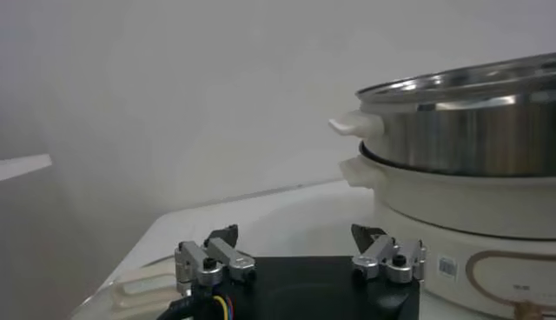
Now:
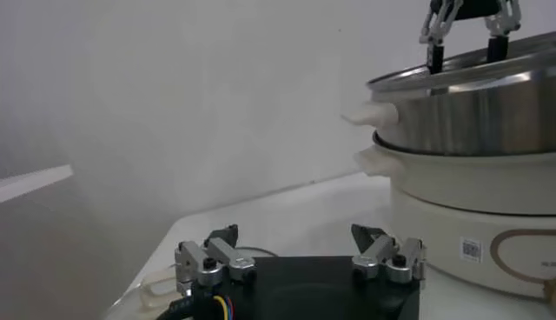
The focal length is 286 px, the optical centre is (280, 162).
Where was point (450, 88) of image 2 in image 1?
[437, 105]
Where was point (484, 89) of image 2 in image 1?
[470, 109]
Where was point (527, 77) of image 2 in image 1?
[512, 101]
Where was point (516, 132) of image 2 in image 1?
[498, 154]
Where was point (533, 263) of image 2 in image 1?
[507, 285]
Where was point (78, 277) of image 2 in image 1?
[50, 271]
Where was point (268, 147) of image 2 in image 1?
[256, 149]
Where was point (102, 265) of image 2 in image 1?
[76, 259]
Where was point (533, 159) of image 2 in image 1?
[513, 182]
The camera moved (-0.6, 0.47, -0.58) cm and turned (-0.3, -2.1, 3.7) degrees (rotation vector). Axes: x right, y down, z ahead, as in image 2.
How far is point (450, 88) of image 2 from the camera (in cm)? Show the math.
Match in image 1: (437, 105)
Lens distortion: small
With the camera's turn undone = (437, 105) rotated by (0.3, 2.1, -3.7) degrees = (447, 92)
Disparity in y = 92 − 88 = 4 px, too small to triangulate
Depth ≈ 23.1 cm
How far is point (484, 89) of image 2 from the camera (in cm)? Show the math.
Match in image 1: (470, 109)
Lens distortion: small
With the camera's turn undone = (470, 109) rotated by (0.3, 2.1, -3.7) degrees = (482, 93)
Disparity in y = 93 − 89 = 4 px, too small to triangulate
Depth ≈ 21.4 cm
